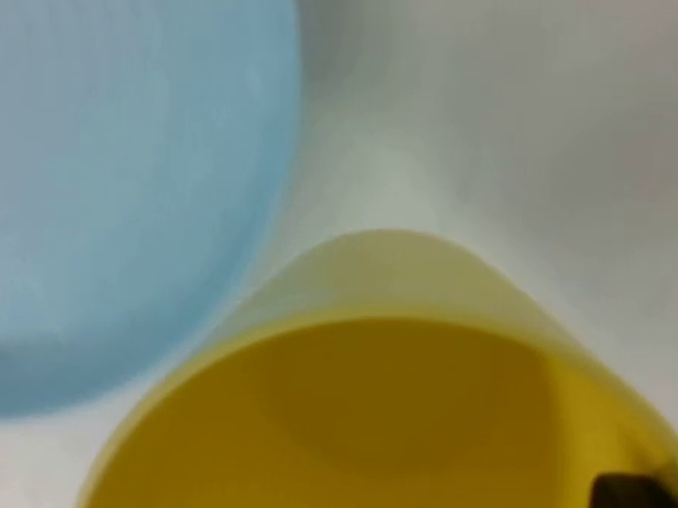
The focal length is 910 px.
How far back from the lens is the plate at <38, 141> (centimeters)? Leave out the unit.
23.0
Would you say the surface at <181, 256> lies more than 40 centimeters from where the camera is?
No.
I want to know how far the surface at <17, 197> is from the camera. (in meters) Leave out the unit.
0.235
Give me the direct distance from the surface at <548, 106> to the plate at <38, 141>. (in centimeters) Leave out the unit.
12.6
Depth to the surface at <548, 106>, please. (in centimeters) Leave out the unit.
22.1
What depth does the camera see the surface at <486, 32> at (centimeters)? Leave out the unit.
21.7
